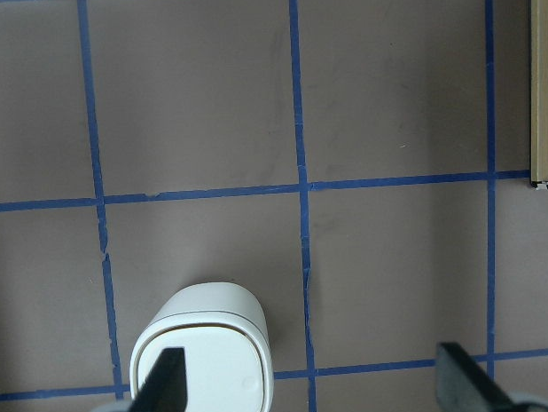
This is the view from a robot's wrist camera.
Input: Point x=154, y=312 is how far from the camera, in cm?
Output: 51.0
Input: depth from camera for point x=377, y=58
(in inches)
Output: 18.9
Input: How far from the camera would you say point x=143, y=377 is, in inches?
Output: 15.0
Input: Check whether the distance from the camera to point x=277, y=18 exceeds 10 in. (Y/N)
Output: Y
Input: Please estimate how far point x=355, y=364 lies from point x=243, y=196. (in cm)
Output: 26.0
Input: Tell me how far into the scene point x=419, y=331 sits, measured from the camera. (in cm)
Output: 52.5
